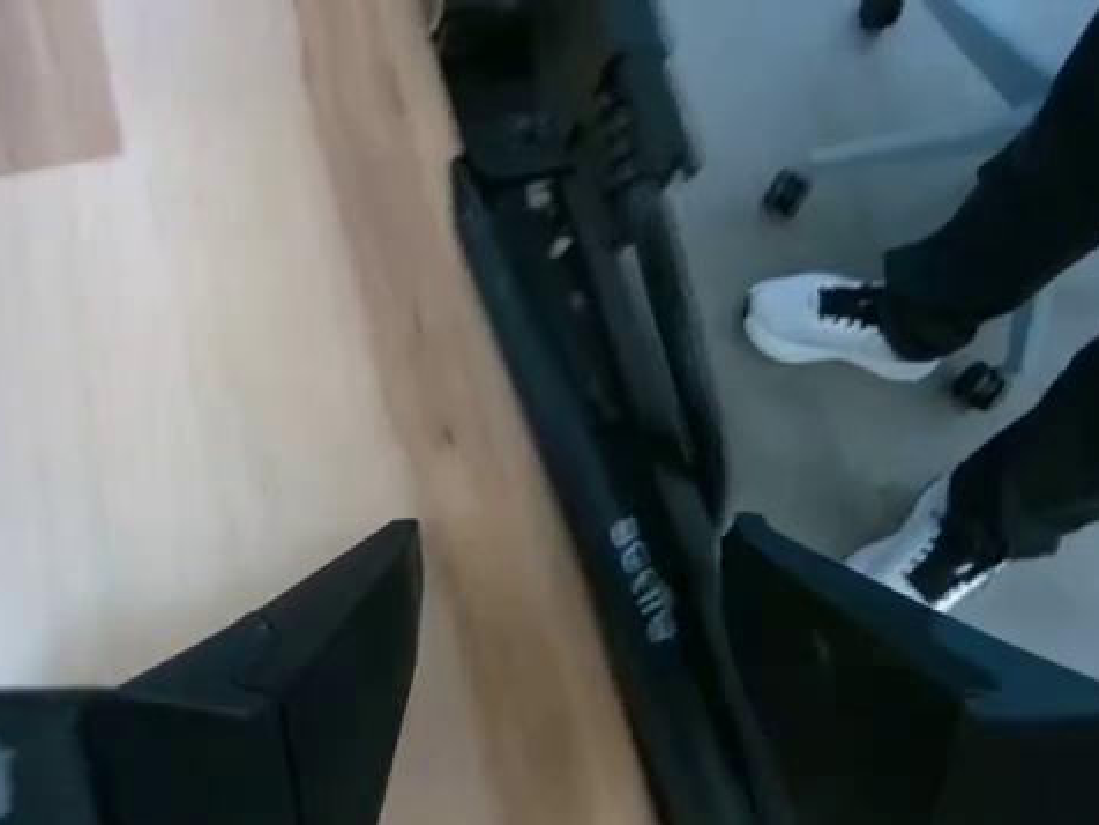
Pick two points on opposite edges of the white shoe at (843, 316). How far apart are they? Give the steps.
Physical size ≈ 10.3 cm
Opposite edges: (837, 359), (850, 279)
Size in the image = √((850 - 837)² + (359 - 279)²) = 81 px
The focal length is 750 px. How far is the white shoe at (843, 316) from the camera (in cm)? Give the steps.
Distance = focal length × physical size / size in the image = 750 × 10.3 / 81 = 95.4 cm
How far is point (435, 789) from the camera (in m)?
0.105
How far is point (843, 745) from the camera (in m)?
0.075
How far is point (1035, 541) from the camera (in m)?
0.812
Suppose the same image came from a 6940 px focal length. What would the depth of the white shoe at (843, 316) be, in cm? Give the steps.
Distance = focal length × physical size / size in the image = 6940 × 10.3 / 81 = 882.5 cm
